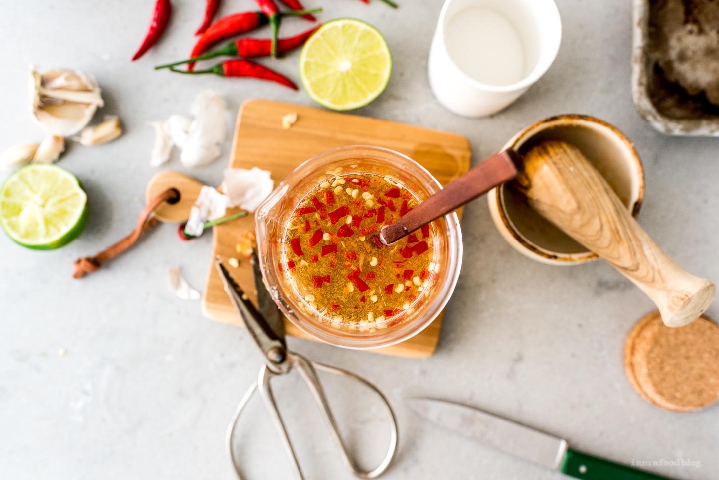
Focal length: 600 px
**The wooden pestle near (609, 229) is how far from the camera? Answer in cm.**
The camera is 27.2 centimeters from the wooden pestle near (609, 229).

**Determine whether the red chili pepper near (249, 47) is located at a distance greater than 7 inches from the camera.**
yep

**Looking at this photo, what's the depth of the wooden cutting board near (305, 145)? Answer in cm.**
It's roughly 32.5 centimeters from the lens.

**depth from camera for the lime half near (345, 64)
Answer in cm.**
The depth is 32.2 centimeters.

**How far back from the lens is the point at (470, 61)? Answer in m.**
That's 0.320 meters.

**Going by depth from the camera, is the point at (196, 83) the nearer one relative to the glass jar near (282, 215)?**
nope

